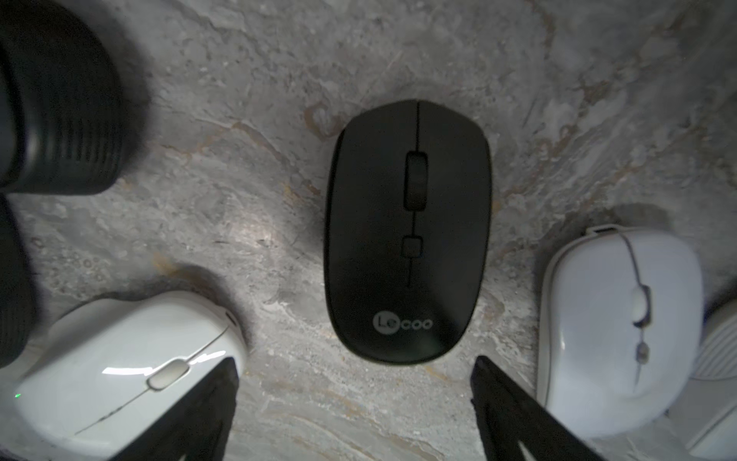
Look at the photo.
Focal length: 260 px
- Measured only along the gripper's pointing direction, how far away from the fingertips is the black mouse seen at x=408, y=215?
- 1.2 centimetres
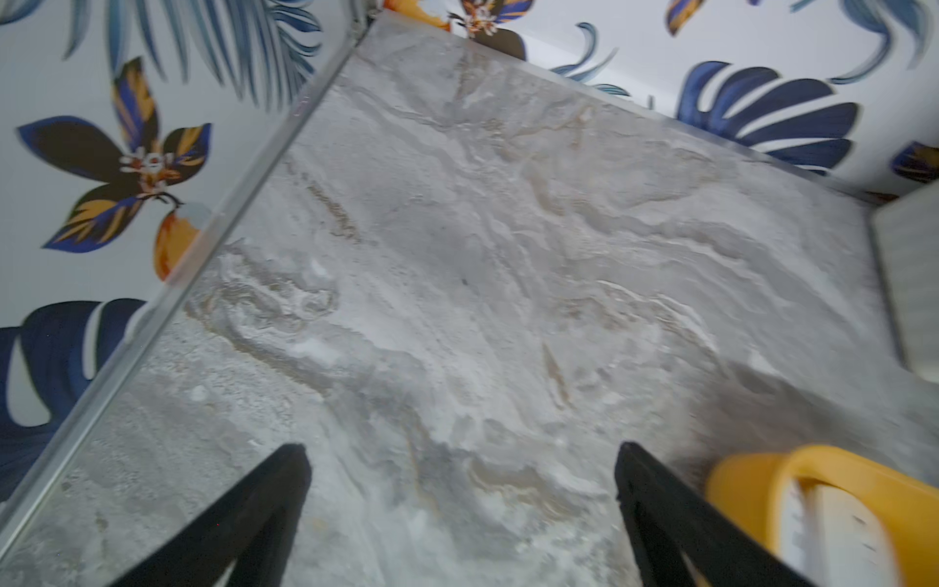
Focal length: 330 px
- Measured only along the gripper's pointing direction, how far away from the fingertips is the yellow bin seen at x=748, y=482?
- 6.8 centimetres
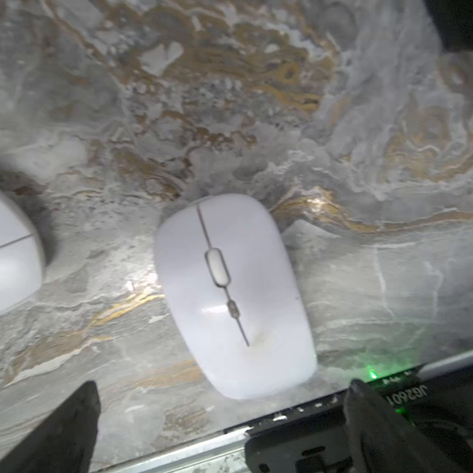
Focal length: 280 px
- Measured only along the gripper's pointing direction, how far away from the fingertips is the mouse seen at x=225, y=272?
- 3.1 centimetres
